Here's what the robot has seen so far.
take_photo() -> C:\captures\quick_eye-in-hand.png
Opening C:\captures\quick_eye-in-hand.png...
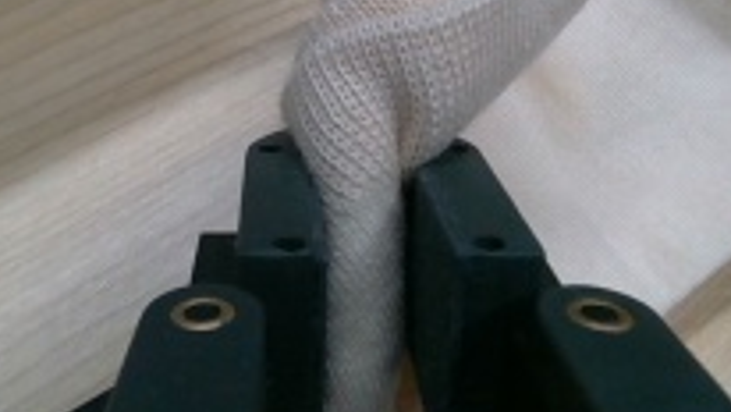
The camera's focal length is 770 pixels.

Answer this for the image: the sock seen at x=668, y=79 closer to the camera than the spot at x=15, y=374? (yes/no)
no
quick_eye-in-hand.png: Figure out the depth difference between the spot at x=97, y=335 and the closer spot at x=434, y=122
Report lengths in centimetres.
3.0 cm
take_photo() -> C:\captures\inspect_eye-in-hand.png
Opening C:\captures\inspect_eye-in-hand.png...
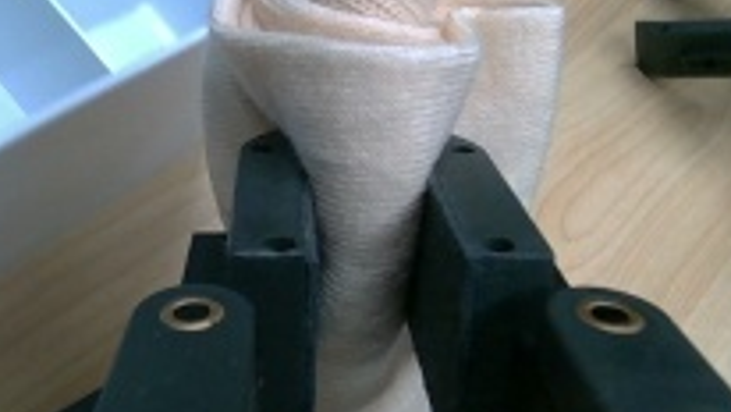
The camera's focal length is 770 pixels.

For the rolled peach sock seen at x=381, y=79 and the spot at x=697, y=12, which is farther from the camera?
the spot at x=697, y=12
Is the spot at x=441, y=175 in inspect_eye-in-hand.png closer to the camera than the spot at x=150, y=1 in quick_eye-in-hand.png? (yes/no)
yes
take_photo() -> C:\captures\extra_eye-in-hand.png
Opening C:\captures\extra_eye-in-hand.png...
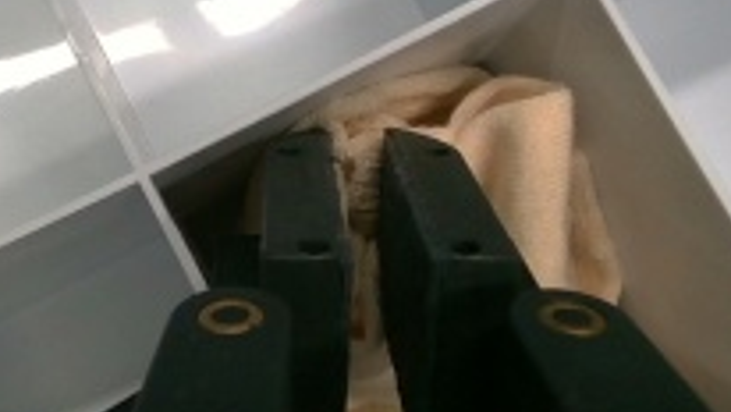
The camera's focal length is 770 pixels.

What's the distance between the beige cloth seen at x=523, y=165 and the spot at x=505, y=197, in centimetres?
0.5 cm
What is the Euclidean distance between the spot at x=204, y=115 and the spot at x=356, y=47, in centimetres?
3.2 cm
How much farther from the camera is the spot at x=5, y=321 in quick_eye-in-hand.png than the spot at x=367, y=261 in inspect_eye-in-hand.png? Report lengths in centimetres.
3.0 cm
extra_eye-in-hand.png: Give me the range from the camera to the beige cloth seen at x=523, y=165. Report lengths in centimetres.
9.7 cm
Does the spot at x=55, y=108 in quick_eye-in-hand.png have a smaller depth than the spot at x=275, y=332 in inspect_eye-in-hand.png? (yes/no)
no
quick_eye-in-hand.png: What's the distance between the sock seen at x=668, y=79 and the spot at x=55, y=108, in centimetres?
11.9 cm
